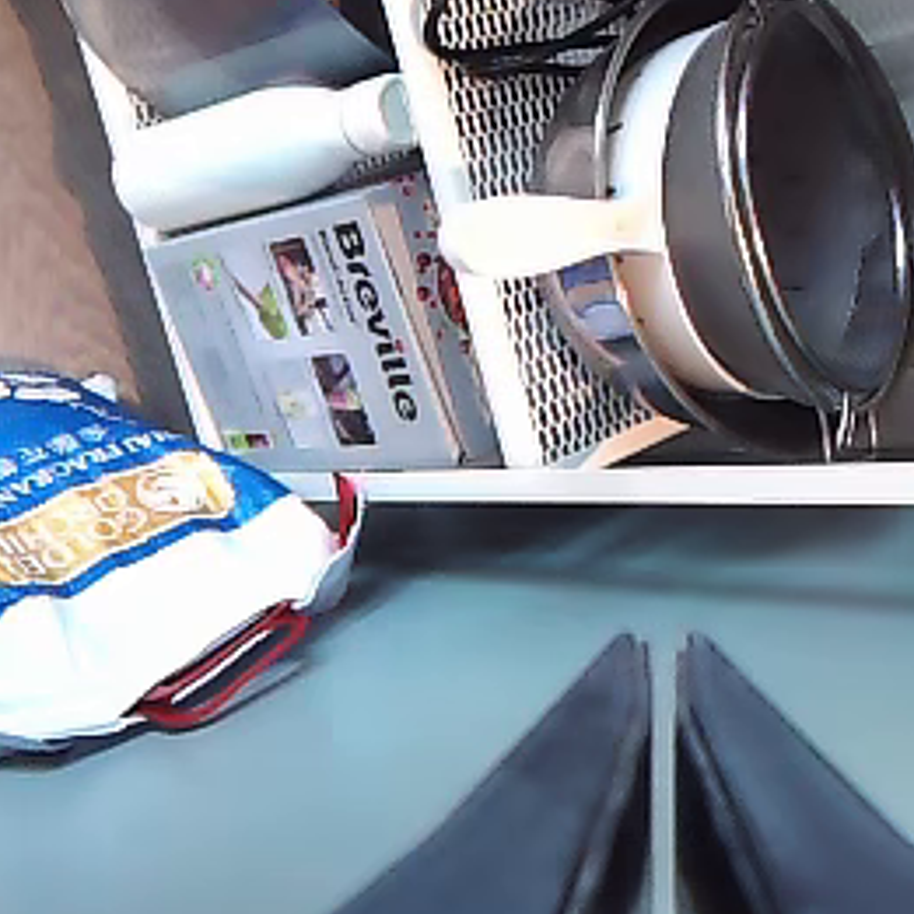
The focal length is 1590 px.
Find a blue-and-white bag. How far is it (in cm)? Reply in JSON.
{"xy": [19, 551], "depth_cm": 93.6}
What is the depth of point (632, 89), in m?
0.801
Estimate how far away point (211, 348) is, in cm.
109.2
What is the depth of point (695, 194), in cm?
75.3
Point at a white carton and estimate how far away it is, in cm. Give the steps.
Position in the image: (320, 337)
Edge pixels: (281, 211), (353, 471)
Span in the image = √((353 − 281)² + (471 − 211)²) = 270 px
True span ≈ 17.2 cm
Distance = focal length × true span ÷ span in the image = 1590 × 17.2 ÷ 270 = 101.3 cm
